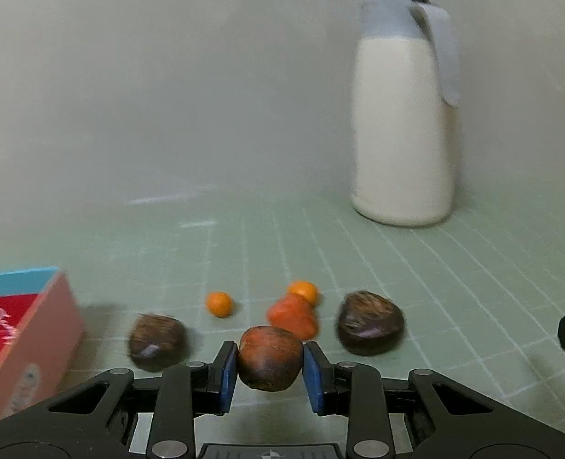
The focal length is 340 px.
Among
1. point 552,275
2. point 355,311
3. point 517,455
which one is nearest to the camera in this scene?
point 517,455

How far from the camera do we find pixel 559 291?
23.7 centimetres

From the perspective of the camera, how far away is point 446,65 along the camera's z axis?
0.258 m

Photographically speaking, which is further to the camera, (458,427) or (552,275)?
(552,275)

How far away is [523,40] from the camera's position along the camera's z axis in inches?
15.77

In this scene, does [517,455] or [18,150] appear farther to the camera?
[18,150]

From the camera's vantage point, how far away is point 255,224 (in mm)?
397

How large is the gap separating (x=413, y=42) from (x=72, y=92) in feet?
1.419

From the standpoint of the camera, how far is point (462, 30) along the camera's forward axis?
0.396 metres

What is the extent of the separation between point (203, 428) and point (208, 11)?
450 millimetres

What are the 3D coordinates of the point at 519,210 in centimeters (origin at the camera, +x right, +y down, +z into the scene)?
(33.6, -3.6, 40.6)

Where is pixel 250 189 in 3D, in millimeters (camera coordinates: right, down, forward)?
(-43, -55, 475)

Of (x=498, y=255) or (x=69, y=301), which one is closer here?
(x=69, y=301)

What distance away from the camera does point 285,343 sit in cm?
13.2

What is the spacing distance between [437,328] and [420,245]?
0.126 m

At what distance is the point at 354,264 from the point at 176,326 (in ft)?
0.553

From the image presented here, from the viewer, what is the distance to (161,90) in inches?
16.14

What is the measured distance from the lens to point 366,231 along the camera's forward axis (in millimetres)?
366

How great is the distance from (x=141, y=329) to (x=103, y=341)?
0.053 metres

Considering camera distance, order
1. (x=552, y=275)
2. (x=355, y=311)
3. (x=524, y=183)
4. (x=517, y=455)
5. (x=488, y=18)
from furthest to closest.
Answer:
(x=524, y=183), (x=488, y=18), (x=552, y=275), (x=355, y=311), (x=517, y=455)

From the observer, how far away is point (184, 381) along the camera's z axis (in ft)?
0.279

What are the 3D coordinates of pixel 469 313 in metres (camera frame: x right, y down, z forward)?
(0.143, 0.060, 0.228)

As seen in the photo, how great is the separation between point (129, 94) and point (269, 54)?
0.625 ft
